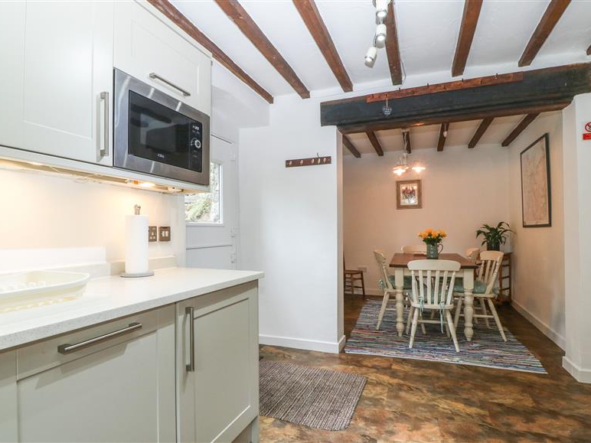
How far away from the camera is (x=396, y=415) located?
207cm

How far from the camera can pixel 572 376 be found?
2.55m

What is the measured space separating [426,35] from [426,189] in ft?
12.2

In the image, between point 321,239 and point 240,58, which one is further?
point 321,239

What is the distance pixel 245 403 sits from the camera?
1.71 metres

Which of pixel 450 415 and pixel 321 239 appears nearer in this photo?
pixel 450 415

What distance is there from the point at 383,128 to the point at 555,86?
53.2 inches

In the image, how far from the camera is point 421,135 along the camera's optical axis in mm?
4874

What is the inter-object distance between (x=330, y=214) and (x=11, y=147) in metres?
2.47

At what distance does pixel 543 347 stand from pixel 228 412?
3.22 meters

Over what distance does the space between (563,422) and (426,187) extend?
4.20m

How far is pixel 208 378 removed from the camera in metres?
1.44

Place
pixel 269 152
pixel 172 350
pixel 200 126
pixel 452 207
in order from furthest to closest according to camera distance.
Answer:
pixel 452 207 > pixel 269 152 > pixel 200 126 > pixel 172 350

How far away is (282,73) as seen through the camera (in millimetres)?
2762

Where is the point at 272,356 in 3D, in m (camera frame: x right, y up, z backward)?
(-0.22, -1.29, -3.11)

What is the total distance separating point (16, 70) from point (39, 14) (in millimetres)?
247

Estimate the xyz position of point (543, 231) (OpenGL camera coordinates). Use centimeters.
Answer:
(286, -11, -375)

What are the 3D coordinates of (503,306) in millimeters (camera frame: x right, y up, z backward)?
(3156, -1290, -4930)

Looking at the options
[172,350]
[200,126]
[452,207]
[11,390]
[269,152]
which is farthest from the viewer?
[452,207]

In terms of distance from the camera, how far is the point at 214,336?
1.49 meters

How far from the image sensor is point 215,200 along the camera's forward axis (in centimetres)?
324

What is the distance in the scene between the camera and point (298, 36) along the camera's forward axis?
2.29 meters

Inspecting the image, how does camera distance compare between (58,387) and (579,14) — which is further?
(579,14)
